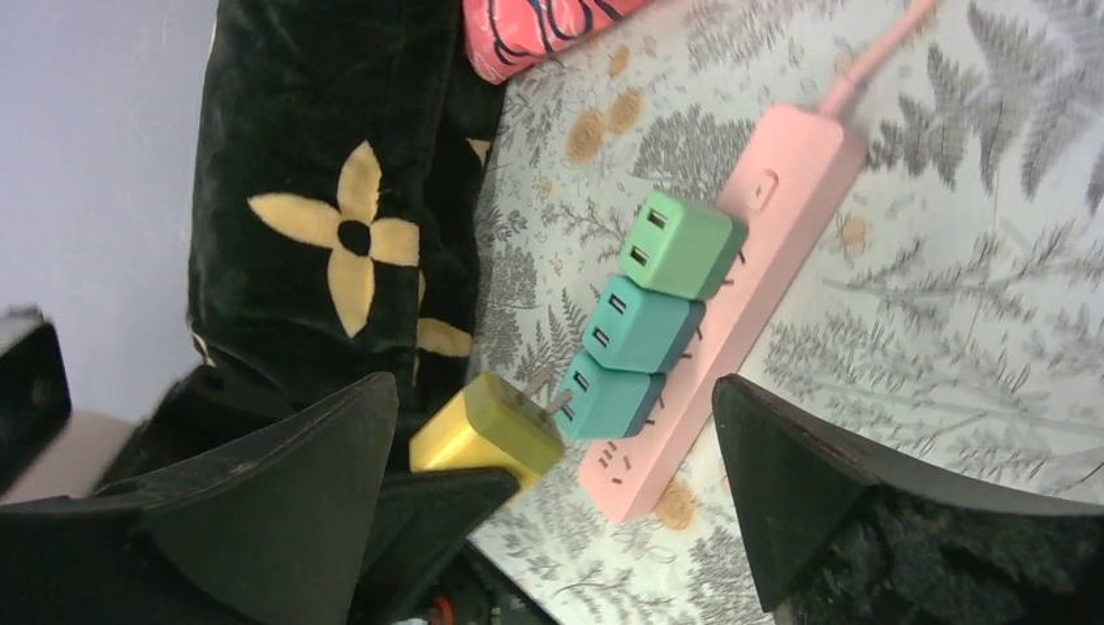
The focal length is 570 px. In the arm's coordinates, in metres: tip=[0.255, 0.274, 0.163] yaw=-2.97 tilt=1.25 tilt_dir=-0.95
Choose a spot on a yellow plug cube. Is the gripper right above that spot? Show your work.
Yellow plug cube: at (492, 430)
Where the gripper would land: (851, 392)
Gap right in the image: about -0.052 m
Gap up in the image: about -0.013 m
Image right, in the arm's axes = (cos(yaw), sin(yaw)) = (cos(-2.97), sin(-2.97)) = (-0.985, -0.171)
Image up, in the arm's axes = (-sin(yaw), cos(yaw)) = (0.171, -0.985)
Move = gap right * image right + gap up * image up = -0.052 * (-0.985, -0.171) + (-0.013) * (0.171, -0.985) = (0.049, 0.022) m
New position = tip + move = (0.255, 0.274) + (0.049, 0.022) = (0.304, 0.296) m
Length of the move = sqrt(0.049^2 + 0.022^2) = 0.054 m
Lined up (within 0.02 m)? 0.054 >= 0.02, so no
